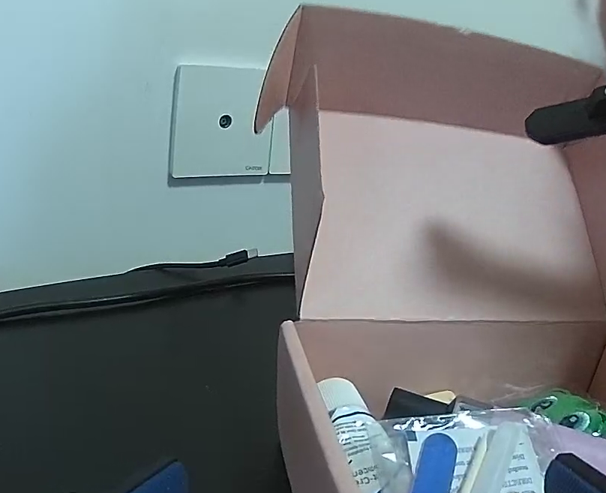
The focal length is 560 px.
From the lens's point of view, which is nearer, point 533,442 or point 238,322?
point 533,442

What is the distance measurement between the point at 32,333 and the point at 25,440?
109 mm

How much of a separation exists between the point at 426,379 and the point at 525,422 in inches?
2.41

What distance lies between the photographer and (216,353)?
1.048 ft

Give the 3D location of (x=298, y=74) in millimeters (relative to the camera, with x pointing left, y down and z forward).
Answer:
(4, -88, 277)

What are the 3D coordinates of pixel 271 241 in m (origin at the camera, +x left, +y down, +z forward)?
(0.028, -0.005, 0.507)

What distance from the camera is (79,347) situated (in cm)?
30.9

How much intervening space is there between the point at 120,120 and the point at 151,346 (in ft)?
0.608

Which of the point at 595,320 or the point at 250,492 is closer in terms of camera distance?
the point at 250,492

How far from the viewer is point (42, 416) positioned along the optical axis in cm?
24.2

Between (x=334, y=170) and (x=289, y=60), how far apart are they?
0.206 ft

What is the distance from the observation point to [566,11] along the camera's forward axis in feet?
2.065

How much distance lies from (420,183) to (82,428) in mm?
206

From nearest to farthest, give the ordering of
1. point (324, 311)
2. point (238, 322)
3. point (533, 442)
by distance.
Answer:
point (533, 442) → point (324, 311) → point (238, 322)

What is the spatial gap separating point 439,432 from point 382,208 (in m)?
0.118

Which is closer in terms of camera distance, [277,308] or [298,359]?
[298,359]

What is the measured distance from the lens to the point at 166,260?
1.498 feet

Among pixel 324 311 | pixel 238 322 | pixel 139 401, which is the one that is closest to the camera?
pixel 324 311

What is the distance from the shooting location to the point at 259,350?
32.7 centimetres

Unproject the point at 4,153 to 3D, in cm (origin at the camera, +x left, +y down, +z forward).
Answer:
(21.9, -7.5, 36.6)

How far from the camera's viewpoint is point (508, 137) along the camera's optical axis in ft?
1.005

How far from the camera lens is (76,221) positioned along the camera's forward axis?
1.341 feet

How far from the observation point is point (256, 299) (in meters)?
0.400
